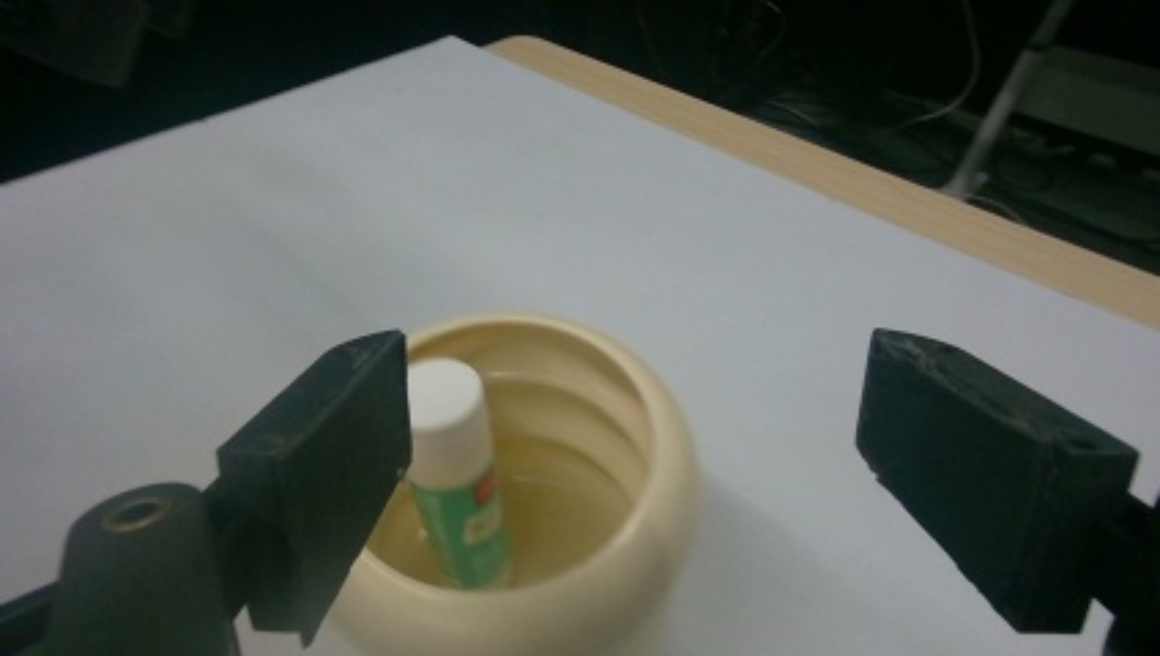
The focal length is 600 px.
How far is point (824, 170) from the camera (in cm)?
45.4
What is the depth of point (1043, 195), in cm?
145.1
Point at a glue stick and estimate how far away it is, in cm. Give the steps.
Pixel: (452, 455)
Edge pixels: (412, 481), (493, 468)
Span in the image = √((493 - 412)² + (481 - 468)²) = 82 px
Actual span ≈ 2.1 cm
Distance = focal length · actual span / span in the image = 600 · 2.1 / 82 = 15.4 cm
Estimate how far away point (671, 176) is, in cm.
40.8
